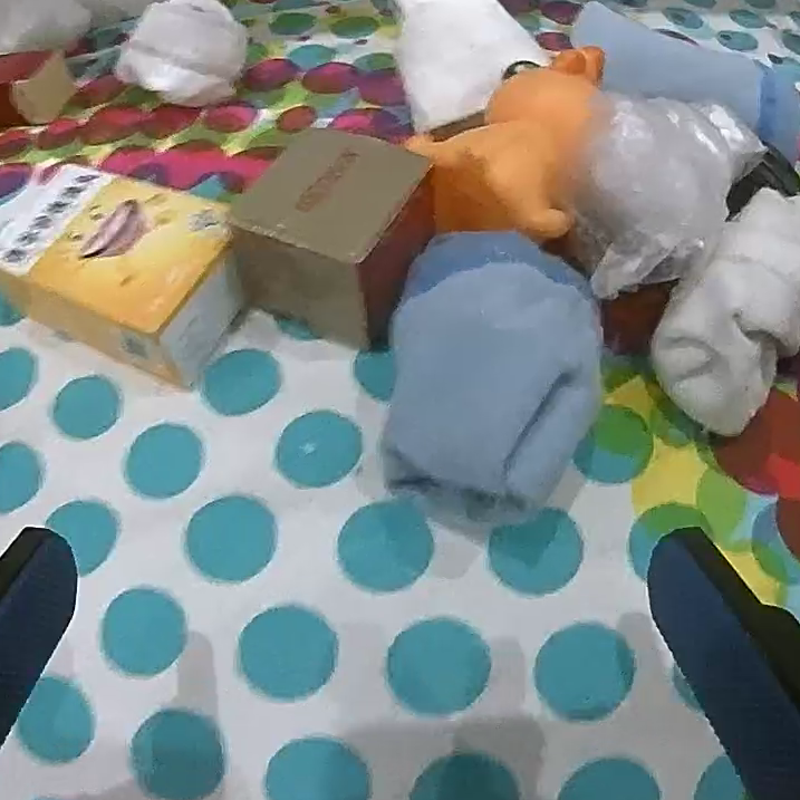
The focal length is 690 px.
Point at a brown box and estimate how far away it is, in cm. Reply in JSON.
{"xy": [334, 221], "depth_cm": 18.1}
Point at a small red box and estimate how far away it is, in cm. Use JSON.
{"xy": [10, 87], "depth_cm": 28.8}
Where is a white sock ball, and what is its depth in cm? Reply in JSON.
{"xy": [183, 48], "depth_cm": 26.9}
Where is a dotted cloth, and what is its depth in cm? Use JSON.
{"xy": [256, 651], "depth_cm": 15.6}
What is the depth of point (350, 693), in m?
0.148
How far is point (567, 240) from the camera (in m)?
0.190
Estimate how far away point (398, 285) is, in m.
0.201
